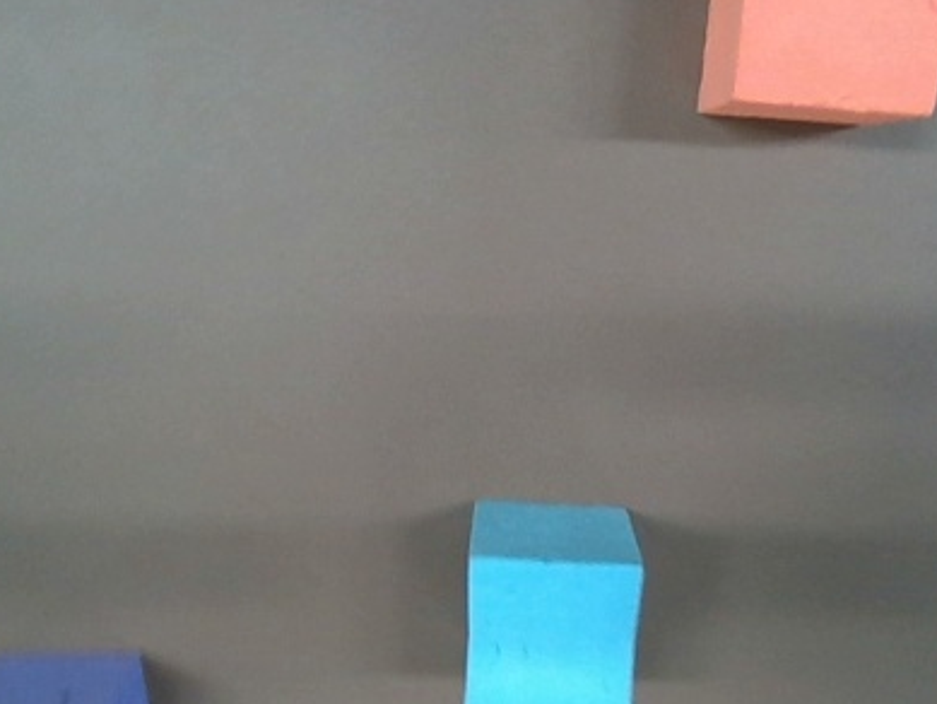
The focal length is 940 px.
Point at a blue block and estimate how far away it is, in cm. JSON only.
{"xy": [552, 589], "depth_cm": 30.8}
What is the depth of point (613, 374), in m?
0.35
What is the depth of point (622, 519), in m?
0.35
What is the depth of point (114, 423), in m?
0.35
